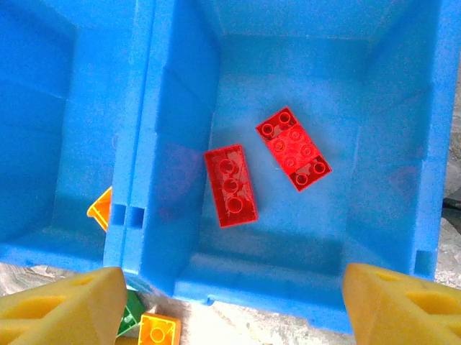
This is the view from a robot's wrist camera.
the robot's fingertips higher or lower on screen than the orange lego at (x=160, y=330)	higher
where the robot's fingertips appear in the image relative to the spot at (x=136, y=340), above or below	above
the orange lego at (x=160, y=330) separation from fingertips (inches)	8
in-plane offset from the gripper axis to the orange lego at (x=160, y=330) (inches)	left 2, down 6
